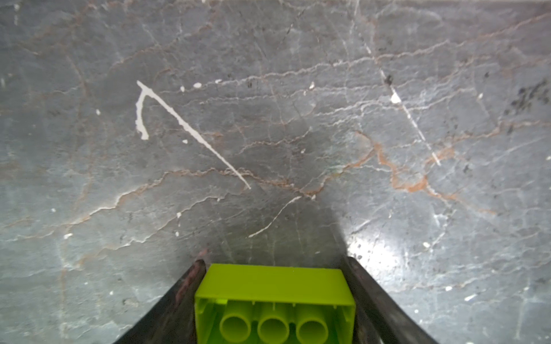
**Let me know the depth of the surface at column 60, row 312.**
about 0.11 metres

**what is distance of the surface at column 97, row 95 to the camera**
about 0.09 metres

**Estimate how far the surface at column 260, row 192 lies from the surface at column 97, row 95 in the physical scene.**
about 0.09 metres

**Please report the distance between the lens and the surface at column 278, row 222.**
about 0.10 metres

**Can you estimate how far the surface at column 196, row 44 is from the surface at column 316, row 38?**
about 0.05 metres

